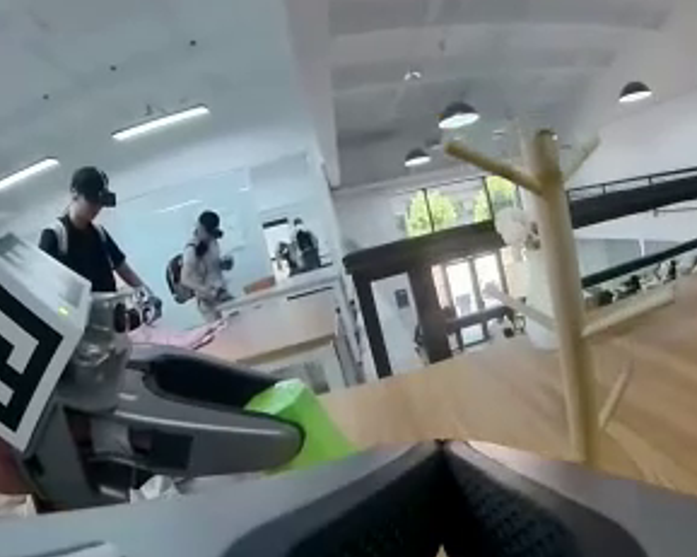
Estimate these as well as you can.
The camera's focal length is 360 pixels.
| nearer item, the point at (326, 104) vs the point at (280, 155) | the point at (326, 104) |
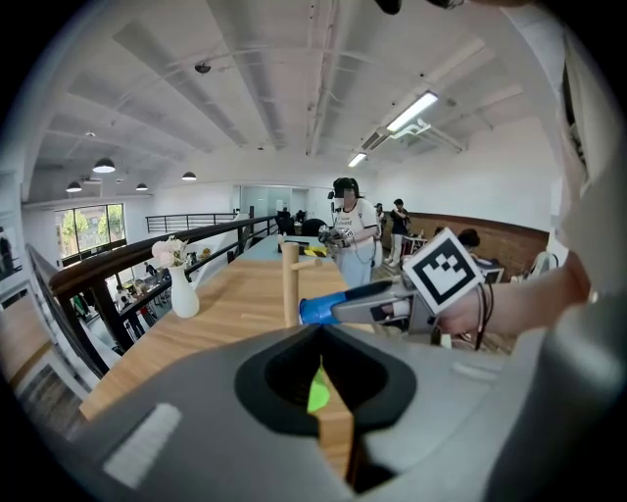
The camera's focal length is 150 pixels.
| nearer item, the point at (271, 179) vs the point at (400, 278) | the point at (400, 278) |
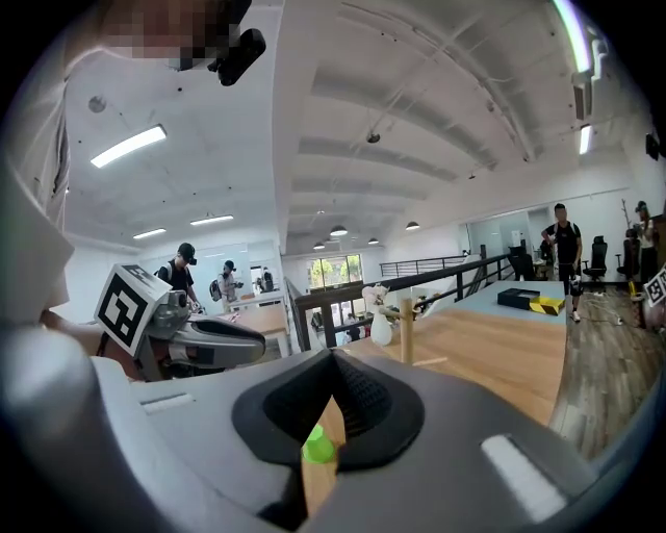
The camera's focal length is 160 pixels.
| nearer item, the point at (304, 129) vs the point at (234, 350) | the point at (234, 350) |
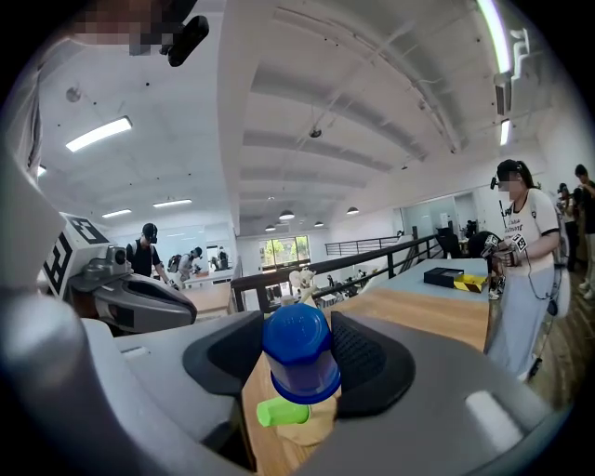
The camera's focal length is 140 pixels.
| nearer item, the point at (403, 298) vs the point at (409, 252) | the point at (403, 298) |
